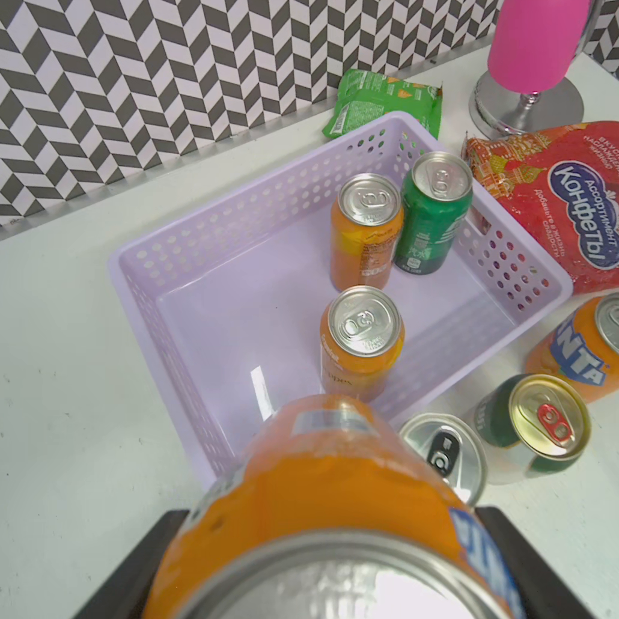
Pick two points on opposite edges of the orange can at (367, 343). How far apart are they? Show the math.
Physical size ≈ 6.0 cm
Opposite edges: (321, 343), (402, 343)
Size in pixels = 402 − 321 = 81 px
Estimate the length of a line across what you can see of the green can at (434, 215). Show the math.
Physical size ≈ 11.7 cm
Opposite edges: (427, 273), (442, 151)
Size in pixels = √((442 − 427)² + (273 − 151)²) = 123 px
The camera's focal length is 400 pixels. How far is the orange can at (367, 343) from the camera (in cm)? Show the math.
Distance = focal length × physical size ÷ size in pixels = 400 × 6.0 ÷ 81 = 29.6 cm
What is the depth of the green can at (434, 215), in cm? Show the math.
Distance = focal length × physical size ÷ size in pixels = 400 × 11.7 ÷ 123 = 38.0 cm
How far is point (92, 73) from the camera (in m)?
0.408
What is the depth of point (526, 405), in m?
0.284
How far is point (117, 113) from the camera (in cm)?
45.1
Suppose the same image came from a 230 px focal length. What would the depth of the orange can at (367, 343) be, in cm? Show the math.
Distance = focal length × physical size ÷ size in pixels = 230 × 6.0 ÷ 81 = 17.0 cm
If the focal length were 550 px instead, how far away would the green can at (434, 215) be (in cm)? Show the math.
Distance = focal length × physical size ÷ size in pixels = 550 × 11.7 ÷ 123 = 52.3 cm
